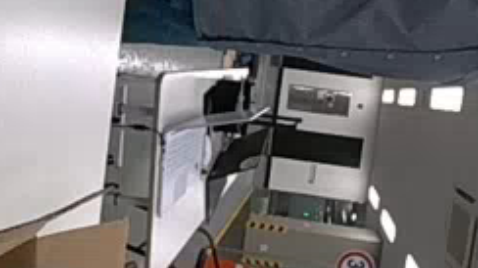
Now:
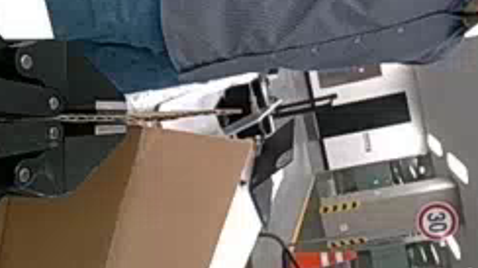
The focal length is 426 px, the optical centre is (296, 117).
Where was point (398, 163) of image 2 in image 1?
[334, 203]
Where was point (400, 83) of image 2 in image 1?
[361, 130]
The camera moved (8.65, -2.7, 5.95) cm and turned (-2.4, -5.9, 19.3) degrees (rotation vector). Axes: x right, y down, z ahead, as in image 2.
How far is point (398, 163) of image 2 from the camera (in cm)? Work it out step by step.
Match in image 1: (334, 203)
Lens distortion: small
With the camera's turn undone = (334, 203) rotated by (2.4, 5.9, -19.3) degrees = (401, 161)
Shift in x = 401 - 398 = 3 px, too small to triangulate
Depth ≈ 882.3 cm
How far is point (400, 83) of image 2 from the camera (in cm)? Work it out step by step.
Match in image 1: (361, 130)
Lens distortion: small
With the camera's turn undone = (361, 130) rotated by (2.4, 5.9, -19.3) degrees = (404, 82)
Shift in x = 404 - 400 = 4 px, too small to triangulate
Depth ≈ 864.7 cm
